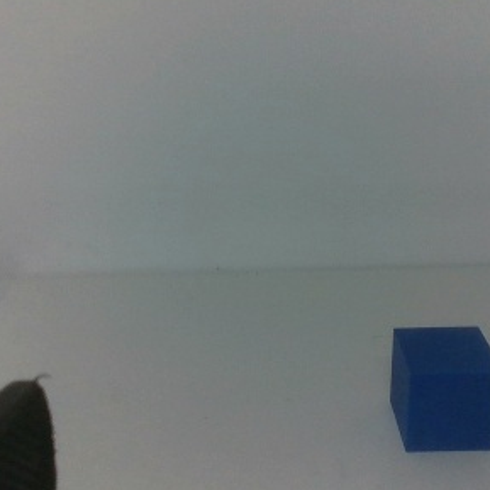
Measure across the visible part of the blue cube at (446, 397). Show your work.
Physical size ≈ 6.9 cm
Opposite edges: (446, 328), (446, 450)
Apparent size = 450 - 328 = 122 px
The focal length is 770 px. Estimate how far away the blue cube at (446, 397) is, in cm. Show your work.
Depth = focal length × physical size / apparent size = 770 × 6.9 / 122 = 43.5 cm
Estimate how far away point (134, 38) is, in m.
0.59
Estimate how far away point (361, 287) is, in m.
0.62
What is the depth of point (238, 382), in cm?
50.1
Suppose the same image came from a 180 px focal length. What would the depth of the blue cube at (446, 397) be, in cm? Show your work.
Depth = focal length × physical size / apparent size = 180 × 6.9 / 122 = 10.2 cm
